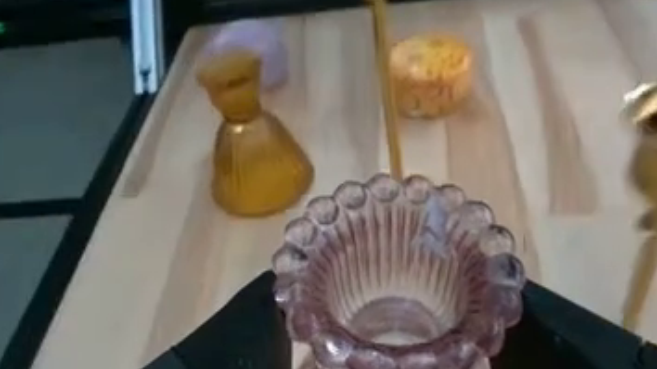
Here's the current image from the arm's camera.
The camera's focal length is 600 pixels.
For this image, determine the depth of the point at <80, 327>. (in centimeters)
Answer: 33.8 centimeters
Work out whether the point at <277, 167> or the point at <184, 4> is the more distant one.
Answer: the point at <184, 4>
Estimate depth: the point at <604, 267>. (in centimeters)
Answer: 31.1 centimeters
